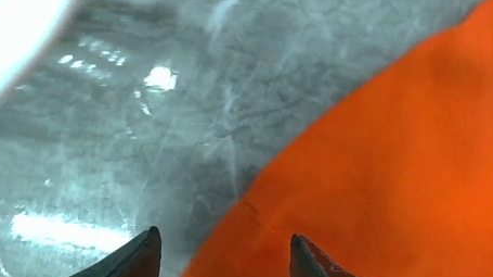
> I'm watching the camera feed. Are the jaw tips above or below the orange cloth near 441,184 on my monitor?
below
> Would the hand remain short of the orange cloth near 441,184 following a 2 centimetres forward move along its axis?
yes
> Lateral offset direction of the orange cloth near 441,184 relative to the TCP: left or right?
right
